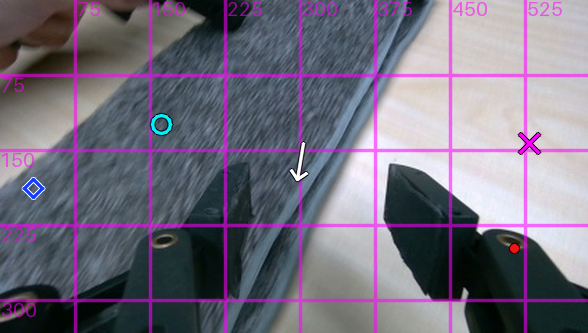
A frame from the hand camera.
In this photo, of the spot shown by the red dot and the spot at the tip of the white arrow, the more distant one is the spot at the tip of the white arrow.
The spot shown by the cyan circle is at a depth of 17 cm.
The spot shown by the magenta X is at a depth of 16 cm.
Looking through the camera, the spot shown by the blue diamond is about 16 cm away.
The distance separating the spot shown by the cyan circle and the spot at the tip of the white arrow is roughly 9 cm.
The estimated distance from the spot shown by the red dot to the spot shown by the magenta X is 13 cm.
